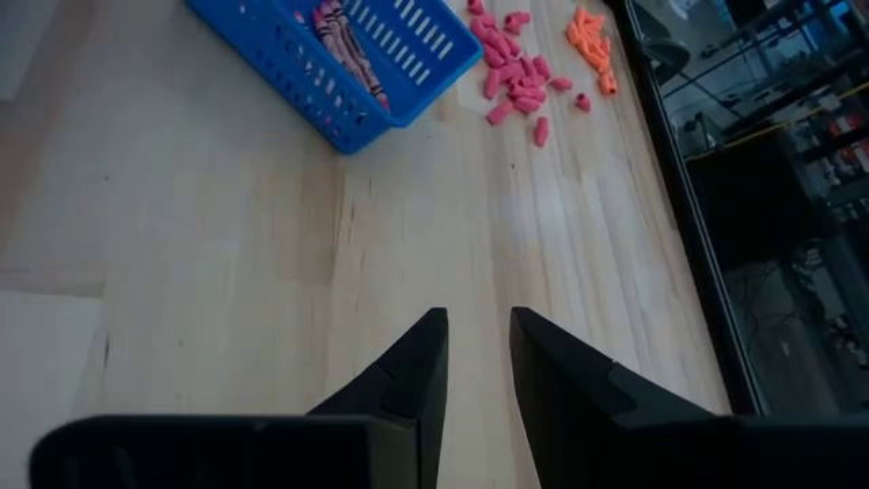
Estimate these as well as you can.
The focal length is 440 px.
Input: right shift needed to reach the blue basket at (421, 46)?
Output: no
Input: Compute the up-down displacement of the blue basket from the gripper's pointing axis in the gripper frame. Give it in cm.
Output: up 7.7 centimeters
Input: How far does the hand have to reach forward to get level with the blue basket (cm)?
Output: 22.6 centimeters
